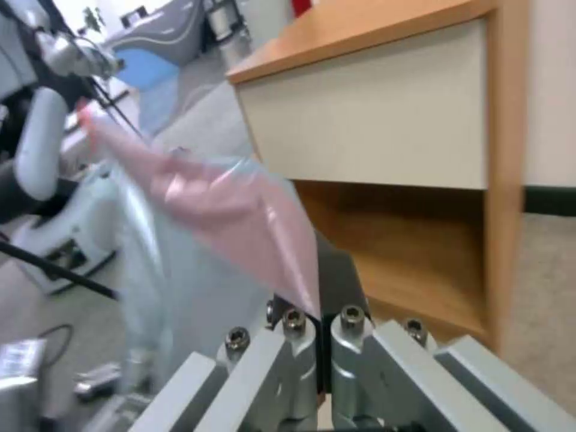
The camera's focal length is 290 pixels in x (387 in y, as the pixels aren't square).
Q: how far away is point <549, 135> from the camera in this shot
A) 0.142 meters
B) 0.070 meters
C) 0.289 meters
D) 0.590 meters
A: D
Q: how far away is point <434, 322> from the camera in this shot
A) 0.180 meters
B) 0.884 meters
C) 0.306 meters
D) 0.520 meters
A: D
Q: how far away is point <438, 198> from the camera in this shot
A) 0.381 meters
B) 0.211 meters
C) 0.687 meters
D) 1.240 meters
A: C
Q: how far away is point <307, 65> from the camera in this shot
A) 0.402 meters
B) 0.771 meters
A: A
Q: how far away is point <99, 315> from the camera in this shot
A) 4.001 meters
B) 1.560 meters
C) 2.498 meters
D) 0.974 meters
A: D
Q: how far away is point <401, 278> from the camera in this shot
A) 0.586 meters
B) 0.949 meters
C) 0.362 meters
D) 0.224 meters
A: A
